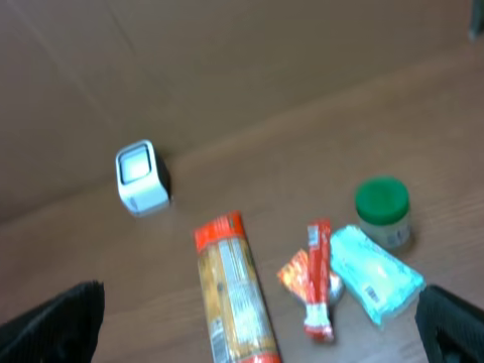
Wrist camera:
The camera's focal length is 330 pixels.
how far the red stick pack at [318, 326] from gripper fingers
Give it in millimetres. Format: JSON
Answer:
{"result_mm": 322}
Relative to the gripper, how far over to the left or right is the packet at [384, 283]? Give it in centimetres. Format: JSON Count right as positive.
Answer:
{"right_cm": 14.7}
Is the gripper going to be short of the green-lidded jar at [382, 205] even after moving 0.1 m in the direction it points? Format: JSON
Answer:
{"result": true}
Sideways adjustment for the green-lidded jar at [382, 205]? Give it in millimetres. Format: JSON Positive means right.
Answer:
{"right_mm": 146}
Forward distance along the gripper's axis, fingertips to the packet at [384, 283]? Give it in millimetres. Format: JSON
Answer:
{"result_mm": 238}
